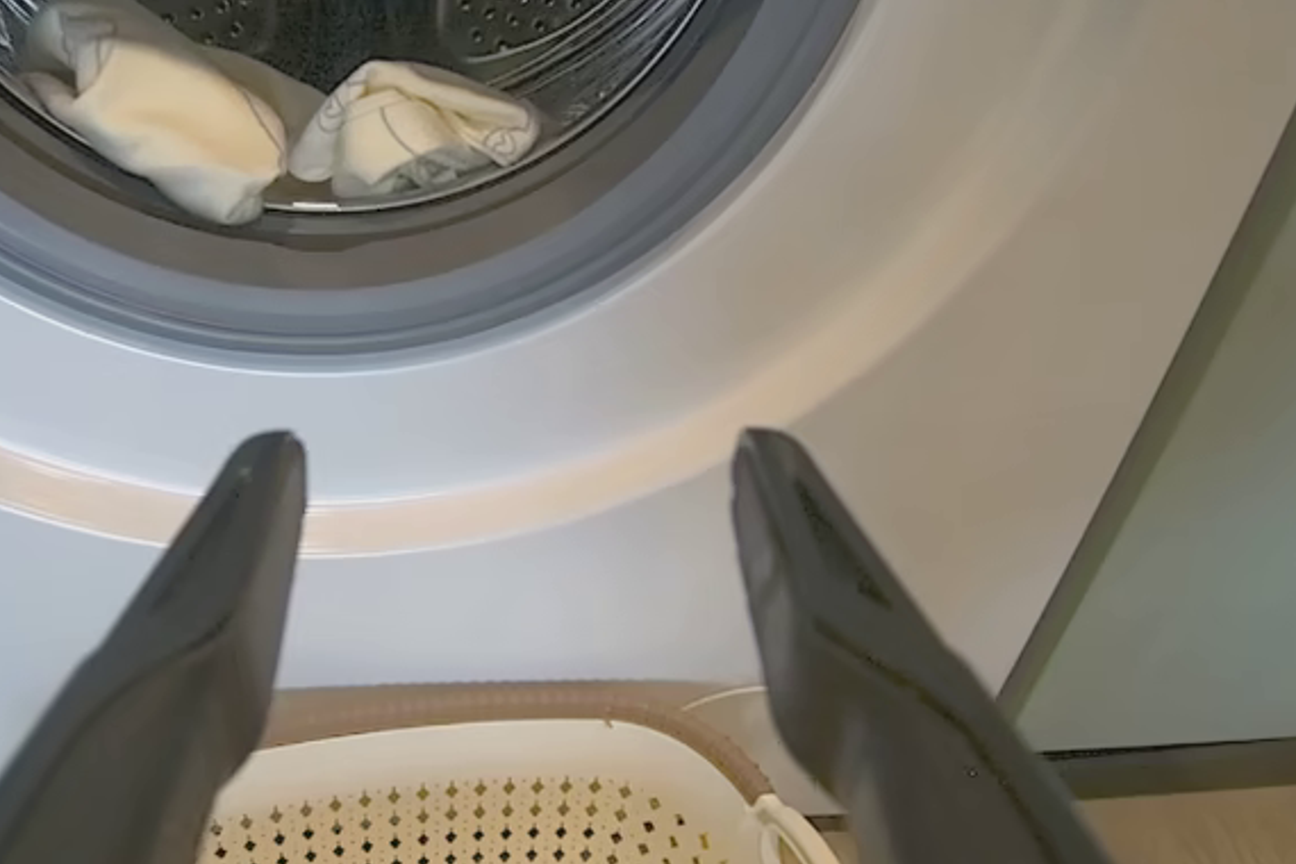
How much length does the cream garment at (408,133) have? Answer in a sentence. The real-world length of the cream garment at (408,133) comes to approximately 9.4 cm.
How wide is the cream garment at (408,133) from the gripper's point of view? Answer in a sentence. Edge to edge, the cream garment at (408,133) spans 4.8 cm.
Need depth of the cream garment at (408,133) from the camera. Answer in a sentence. The cream garment at (408,133) is at a depth of 41.7 cm.
